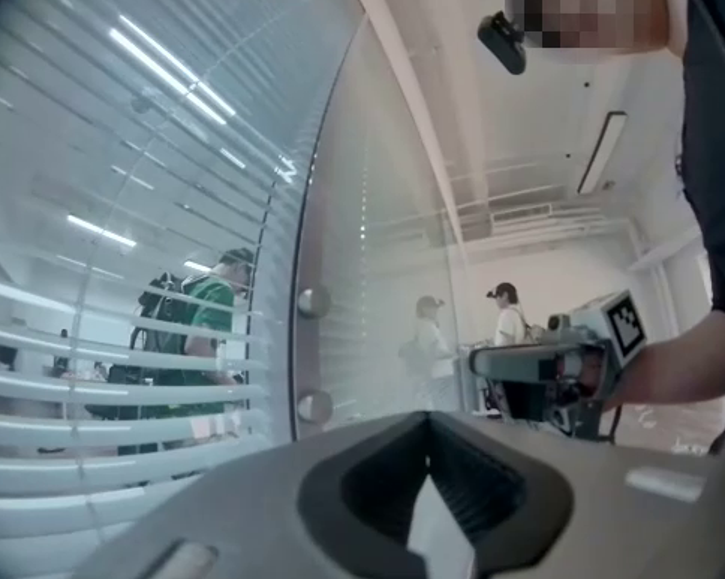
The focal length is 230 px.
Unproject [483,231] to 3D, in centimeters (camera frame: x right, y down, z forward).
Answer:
(159.3, -82.0, 272.2)

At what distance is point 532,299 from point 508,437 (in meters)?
3.154

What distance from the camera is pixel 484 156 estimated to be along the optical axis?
2042 mm

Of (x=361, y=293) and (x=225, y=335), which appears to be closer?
(x=225, y=335)

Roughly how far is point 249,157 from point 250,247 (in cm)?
9.3

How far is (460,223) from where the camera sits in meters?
2.889

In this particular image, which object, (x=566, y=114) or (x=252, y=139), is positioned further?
(x=566, y=114)

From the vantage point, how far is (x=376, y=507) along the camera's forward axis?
0.208ft

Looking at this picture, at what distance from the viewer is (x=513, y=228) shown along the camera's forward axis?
2.429 meters

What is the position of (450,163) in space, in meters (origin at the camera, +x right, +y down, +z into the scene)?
(0.920, -1.438, 2.235)

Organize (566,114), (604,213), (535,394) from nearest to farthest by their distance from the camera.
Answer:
(535,394)
(566,114)
(604,213)

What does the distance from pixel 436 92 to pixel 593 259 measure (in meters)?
2.847

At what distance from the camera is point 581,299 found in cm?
201.9

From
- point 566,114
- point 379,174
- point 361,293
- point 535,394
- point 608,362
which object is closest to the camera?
point 608,362

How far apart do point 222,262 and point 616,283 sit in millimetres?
3710

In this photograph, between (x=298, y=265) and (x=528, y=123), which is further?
(x=528, y=123)

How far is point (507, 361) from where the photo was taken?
0.538 ft

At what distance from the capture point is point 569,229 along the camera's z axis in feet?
6.769

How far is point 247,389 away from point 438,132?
254.0 centimetres

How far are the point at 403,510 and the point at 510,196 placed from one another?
3181 mm

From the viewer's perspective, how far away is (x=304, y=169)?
0.259m

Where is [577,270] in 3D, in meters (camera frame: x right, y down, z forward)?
(2.792, -0.303, 2.146)

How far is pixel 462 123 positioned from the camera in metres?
1.769
